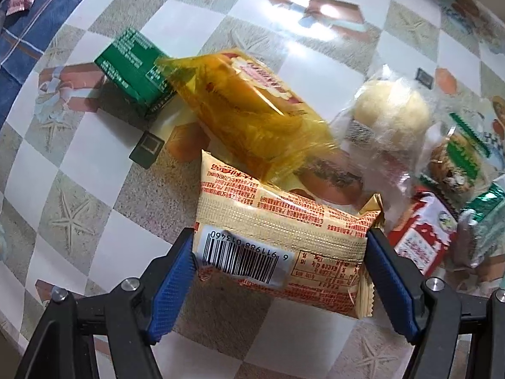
(1) If the robot picked up the orange packet seen at (289, 246), which way would it have to carry it in the image to reach the yellow packet seen at (253, 113), down or up?
Solution: up
(2) Hey, can you tell me if the yellow packet seen at (253, 113) is wider than 5 in? (Y/N)
Solution: N
